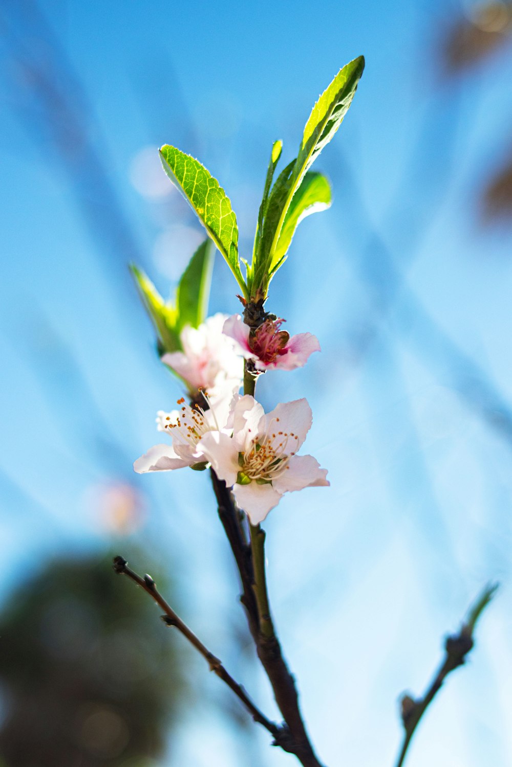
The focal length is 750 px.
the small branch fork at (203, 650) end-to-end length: 0.06 m.
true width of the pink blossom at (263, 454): 0.03 m.
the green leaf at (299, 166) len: 0.06 m.
